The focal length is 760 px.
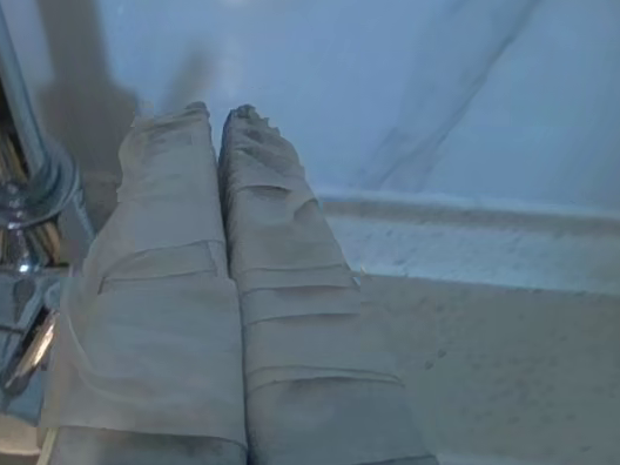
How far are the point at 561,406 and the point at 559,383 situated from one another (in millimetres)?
11

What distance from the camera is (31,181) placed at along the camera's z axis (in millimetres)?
278

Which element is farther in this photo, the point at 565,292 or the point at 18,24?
the point at 565,292

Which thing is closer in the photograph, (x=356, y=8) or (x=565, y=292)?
(x=356, y=8)

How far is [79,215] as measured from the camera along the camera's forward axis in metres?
0.298

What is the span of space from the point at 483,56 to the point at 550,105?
37mm

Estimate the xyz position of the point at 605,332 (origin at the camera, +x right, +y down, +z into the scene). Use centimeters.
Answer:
(12.9, 4.4, 38.1)

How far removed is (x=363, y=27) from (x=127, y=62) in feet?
0.320

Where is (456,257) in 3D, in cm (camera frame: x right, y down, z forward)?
(6.6, 1.1, 38.2)

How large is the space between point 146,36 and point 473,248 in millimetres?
181

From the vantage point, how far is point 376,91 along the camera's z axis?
322 mm

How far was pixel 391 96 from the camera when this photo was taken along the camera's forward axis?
326 mm

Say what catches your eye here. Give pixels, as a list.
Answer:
- lever [38, 344]

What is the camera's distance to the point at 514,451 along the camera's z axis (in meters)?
0.346

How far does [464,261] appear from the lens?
38.3 cm

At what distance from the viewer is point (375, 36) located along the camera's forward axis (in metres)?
0.302

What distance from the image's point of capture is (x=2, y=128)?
25.3cm
